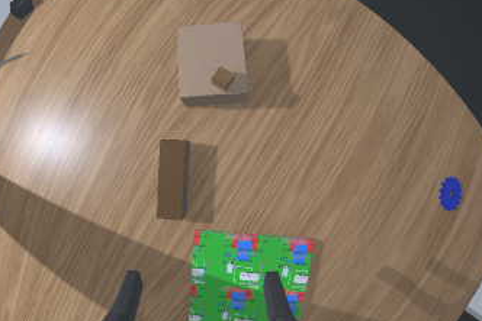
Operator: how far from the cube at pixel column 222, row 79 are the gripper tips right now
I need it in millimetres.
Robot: 199
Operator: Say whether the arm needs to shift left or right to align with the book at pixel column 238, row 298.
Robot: right
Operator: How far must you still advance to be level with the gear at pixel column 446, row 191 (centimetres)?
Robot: 16.0
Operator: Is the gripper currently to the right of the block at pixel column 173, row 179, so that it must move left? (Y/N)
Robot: Y.
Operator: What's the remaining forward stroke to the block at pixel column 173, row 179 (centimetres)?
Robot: 16.5
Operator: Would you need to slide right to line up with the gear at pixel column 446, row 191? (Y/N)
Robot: Y.
